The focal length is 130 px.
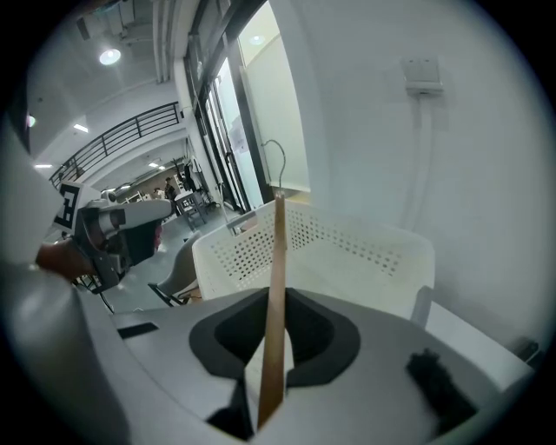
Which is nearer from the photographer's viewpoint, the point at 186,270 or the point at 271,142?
the point at 186,270

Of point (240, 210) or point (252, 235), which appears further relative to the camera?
point (240, 210)

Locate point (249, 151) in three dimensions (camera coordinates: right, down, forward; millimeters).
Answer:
(-330, -800, 1323)

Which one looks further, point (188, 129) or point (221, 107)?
point (188, 129)

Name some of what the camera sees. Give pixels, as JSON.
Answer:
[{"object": "hanger", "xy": [276, 287]}, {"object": "container", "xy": [348, 261]}]

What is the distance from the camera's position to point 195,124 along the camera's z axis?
103.93 inches

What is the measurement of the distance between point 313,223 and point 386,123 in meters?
0.314

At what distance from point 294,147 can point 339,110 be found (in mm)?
739

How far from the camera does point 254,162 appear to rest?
137.8 centimetres

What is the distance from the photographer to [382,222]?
1.127 feet

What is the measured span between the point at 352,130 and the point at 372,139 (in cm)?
6.1

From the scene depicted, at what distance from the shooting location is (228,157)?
1864mm

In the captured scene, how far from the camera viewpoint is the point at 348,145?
320 mm

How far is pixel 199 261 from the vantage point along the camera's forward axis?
0.220 metres

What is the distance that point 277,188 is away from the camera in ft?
4.713

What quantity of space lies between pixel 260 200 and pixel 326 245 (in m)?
1.663

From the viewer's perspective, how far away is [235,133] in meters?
1.461

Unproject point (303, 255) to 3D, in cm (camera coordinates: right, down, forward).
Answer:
(7.3, 9.5, 39.1)
